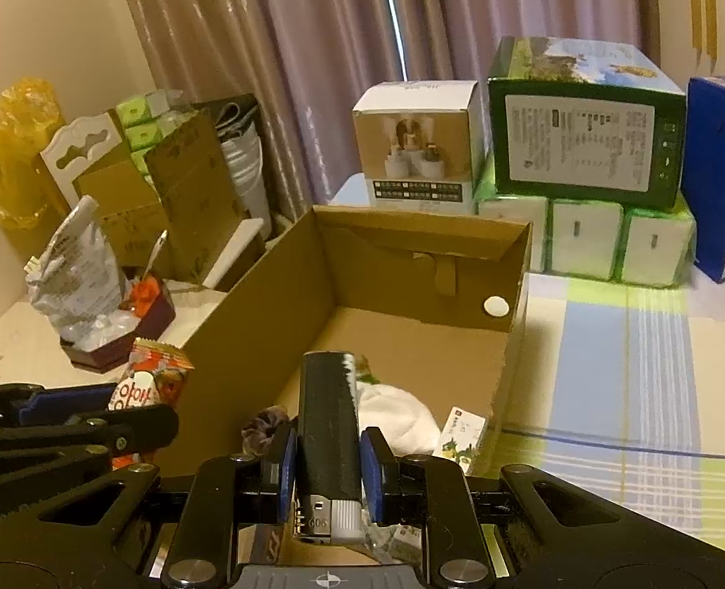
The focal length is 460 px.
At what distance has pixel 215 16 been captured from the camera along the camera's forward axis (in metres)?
1.424

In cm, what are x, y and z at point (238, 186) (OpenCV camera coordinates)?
(-41.1, -36.7, 149.7)

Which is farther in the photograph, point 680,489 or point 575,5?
point 575,5

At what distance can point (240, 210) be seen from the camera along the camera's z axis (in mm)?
1486

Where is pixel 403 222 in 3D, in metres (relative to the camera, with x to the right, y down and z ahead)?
(0.037, -0.065, 0.417)

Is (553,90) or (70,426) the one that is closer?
(70,426)

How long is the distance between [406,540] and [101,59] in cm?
194.1

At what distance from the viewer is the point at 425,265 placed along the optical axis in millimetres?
436

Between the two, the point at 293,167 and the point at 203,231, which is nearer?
the point at 203,231

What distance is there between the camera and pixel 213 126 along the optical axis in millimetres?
1320

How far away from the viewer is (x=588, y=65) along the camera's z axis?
411 millimetres

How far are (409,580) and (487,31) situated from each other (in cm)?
149.5

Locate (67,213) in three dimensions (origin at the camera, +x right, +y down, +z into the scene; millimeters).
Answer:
(-869, -259, 1166)

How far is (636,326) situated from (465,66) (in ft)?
3.833

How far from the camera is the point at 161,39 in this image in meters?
1.544

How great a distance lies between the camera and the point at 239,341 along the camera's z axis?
0.372 m

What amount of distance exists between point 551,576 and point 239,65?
70.25 inches

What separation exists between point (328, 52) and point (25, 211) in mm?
1129

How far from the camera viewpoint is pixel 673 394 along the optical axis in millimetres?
355

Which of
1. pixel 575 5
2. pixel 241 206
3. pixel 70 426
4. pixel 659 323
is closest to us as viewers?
pixel 70 426

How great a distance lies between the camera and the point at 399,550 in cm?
24.9

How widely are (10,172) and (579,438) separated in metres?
1.510

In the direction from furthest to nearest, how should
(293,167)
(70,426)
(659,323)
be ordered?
(293,167), (659,323), (70,426)
